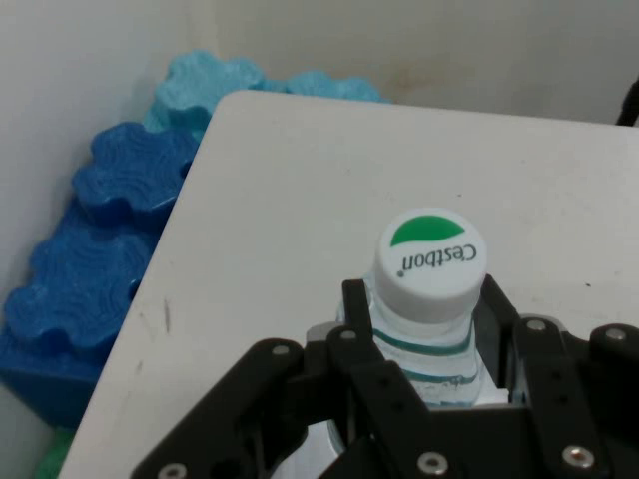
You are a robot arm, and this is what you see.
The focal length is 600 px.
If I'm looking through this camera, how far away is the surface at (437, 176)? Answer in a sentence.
The depth of the surface at (437, 176) is 58.2 cm.
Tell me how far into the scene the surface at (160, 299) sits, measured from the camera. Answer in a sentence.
The image puts the surface at (160, 299) at a depth of 50.6 cm.
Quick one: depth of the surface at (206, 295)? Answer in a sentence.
From the viewpoint of this photo, the surface at (206, 295) is 50.8 cm away.
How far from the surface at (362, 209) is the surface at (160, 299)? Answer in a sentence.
The surface at (362, 209) lies at a distance from the surface at (160, 299) of about 19.8 cm.
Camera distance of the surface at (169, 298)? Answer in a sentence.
In this image, the depth of the surface at (169, 298) is roughly 50.6 cm.
